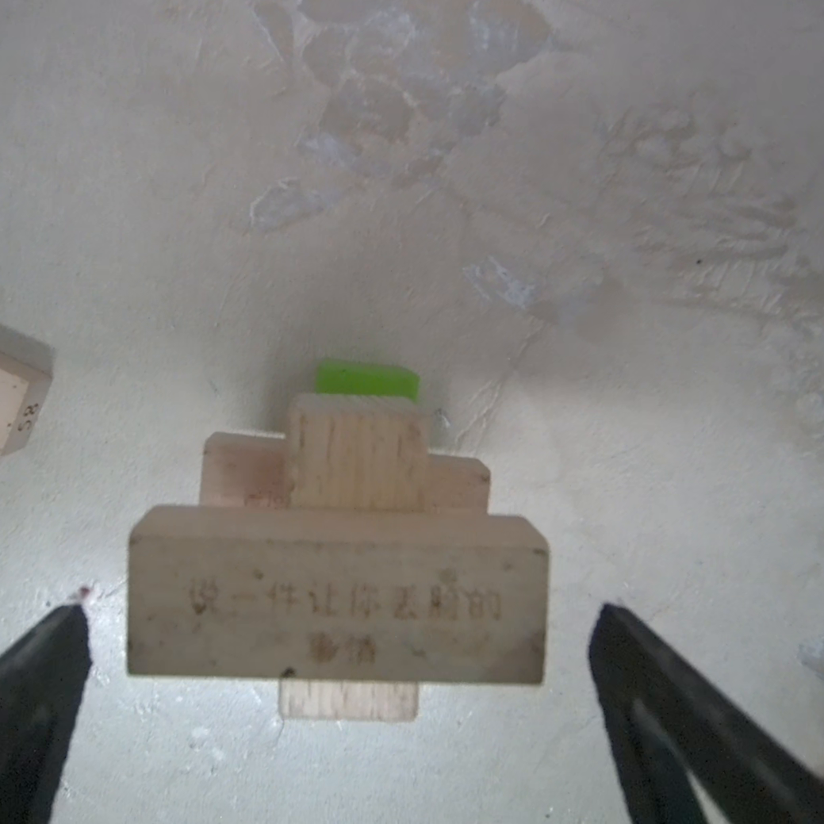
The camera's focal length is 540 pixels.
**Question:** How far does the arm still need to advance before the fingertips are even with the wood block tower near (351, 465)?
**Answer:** 25 millimetres

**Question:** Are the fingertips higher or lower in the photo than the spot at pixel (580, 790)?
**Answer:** higher

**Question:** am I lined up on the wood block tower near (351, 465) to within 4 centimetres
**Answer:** yes

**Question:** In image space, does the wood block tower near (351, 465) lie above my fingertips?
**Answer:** yes

